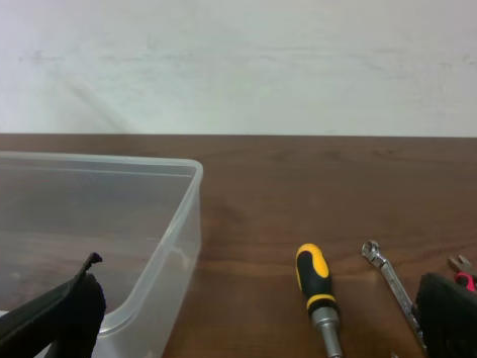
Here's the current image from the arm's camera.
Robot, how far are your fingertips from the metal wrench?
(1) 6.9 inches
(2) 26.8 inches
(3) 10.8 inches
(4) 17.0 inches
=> 3
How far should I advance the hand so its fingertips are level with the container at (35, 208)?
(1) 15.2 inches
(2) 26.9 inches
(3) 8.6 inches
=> 3
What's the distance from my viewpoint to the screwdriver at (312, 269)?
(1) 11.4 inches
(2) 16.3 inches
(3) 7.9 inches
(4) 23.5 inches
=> 1
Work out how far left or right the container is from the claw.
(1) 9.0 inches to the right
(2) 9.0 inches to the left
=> 2
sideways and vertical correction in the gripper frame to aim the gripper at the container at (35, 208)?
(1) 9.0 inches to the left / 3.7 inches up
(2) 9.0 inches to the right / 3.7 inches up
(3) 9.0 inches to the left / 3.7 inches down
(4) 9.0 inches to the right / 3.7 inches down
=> 3
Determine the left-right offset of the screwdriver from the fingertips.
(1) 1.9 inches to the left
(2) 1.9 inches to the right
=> 2
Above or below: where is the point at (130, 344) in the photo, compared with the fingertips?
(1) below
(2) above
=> 1
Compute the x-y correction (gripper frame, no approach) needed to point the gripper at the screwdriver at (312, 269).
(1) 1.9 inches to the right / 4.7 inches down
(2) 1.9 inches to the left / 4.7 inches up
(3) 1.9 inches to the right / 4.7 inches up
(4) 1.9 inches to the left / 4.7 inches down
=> 1
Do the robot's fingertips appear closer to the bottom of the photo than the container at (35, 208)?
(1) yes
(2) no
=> 1
